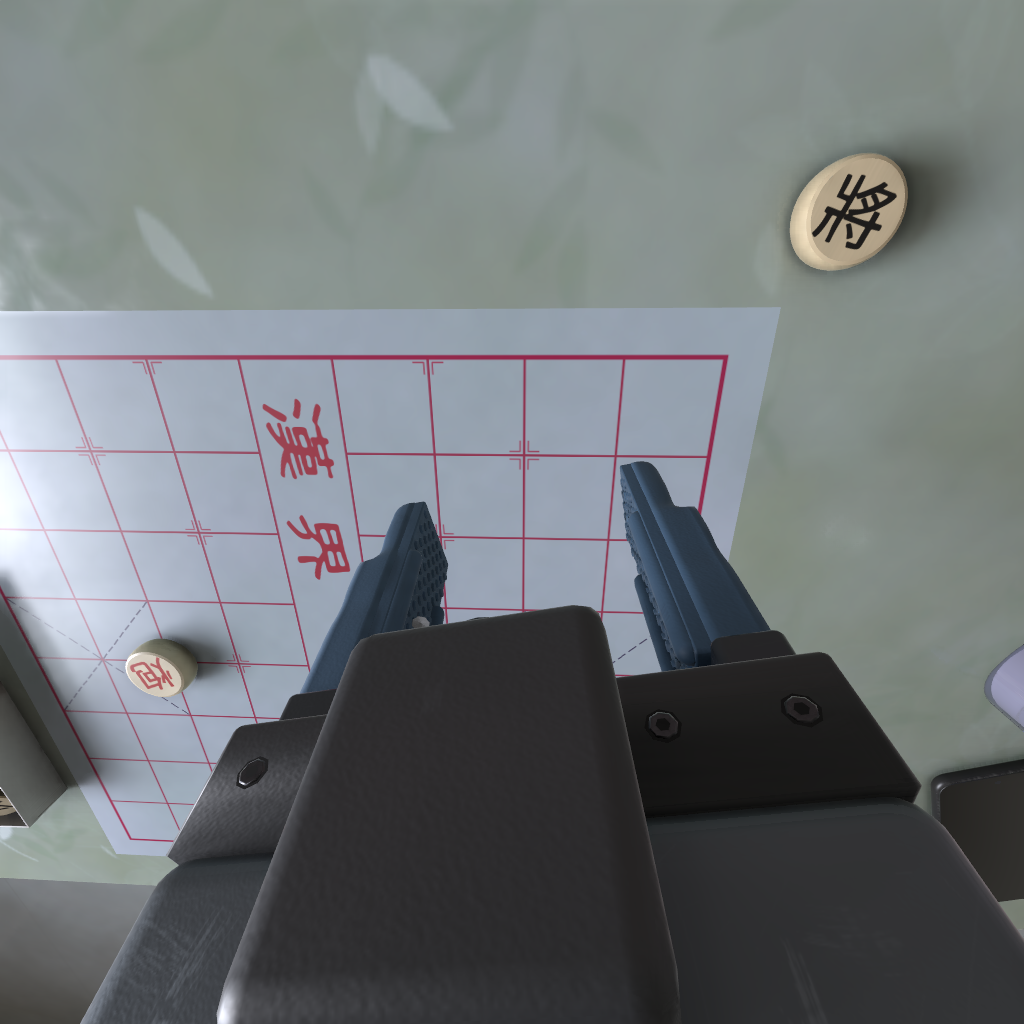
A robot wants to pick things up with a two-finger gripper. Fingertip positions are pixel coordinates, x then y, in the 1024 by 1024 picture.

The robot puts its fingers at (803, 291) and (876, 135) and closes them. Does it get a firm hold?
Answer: Yes

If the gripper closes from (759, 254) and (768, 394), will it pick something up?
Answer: No

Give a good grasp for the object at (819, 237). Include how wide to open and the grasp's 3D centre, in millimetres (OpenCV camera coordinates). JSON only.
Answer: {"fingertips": [[836, 127], [838, 294]], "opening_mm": 62, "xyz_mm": [136, -124, 196]}

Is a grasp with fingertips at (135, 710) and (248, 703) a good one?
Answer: No

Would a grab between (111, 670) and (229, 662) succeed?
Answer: Yes

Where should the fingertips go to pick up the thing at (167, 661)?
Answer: [[127, 633], [206, 689]]

